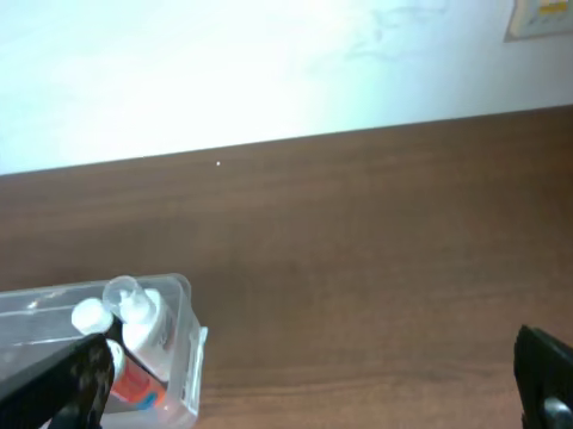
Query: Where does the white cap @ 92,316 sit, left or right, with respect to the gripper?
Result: left
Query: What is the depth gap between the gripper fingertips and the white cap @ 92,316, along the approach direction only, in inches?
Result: ~7.9 inches
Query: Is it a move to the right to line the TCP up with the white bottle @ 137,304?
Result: no
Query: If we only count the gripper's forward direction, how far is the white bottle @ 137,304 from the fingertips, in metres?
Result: ~0.193 metres
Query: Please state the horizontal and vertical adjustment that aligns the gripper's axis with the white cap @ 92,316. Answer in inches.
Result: left by 7.2 inches, down by 6.1 inches
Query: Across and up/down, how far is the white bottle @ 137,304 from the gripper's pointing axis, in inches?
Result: left by 5.4 inches, down by 5.3 inches
